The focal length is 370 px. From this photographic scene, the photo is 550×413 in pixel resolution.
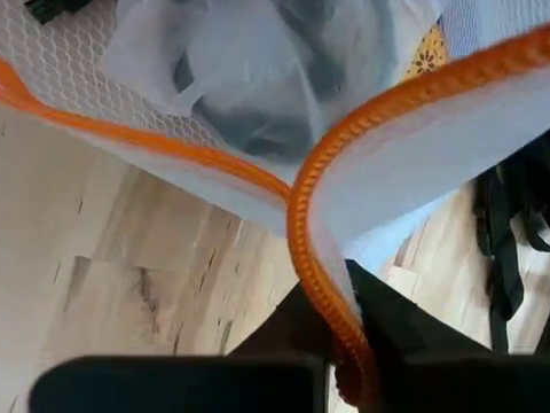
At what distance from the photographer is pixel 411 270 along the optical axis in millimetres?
251

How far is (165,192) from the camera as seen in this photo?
0.146 m

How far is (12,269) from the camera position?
0.125 metres

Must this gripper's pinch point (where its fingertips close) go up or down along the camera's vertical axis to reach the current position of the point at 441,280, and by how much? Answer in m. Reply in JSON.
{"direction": "down", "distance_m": 0.038}

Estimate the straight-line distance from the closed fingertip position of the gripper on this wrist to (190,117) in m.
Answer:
0.076

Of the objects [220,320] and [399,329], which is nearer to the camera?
[399,329]

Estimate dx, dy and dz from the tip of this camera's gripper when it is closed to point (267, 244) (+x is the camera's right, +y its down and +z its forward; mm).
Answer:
(-21, -1, 70)

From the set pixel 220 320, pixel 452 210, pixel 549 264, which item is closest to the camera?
pixel 220 320

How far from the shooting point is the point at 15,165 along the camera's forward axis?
119 mm

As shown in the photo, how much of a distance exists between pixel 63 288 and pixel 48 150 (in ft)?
0.158

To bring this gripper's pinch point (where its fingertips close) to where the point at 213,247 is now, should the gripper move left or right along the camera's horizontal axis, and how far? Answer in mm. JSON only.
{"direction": "left", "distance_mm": 44}

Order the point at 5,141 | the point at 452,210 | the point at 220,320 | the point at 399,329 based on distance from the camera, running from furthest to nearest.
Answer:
1. the point at 452,210
2. the point at 220,320
3. the point at 5,141
4. the point at 399,329

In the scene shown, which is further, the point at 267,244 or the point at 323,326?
the point at 267,244

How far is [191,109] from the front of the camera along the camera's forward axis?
5.36 inches

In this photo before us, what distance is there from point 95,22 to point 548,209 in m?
0.307

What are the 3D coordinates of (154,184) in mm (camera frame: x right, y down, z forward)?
(-45, -8, 143)

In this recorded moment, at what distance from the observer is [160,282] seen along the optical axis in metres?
0.153

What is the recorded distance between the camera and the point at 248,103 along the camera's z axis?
137mm

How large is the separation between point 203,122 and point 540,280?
43.7 cm

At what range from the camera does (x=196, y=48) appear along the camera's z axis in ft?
0.433

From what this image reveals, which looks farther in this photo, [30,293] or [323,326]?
[30,293]

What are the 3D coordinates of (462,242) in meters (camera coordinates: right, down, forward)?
(0.148, 0.028, 0.282)

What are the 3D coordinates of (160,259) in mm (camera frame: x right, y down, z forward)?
(-45, 21, 151)

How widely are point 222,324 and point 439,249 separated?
0.173m

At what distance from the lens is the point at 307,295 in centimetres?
7.5

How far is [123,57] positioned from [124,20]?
12mm
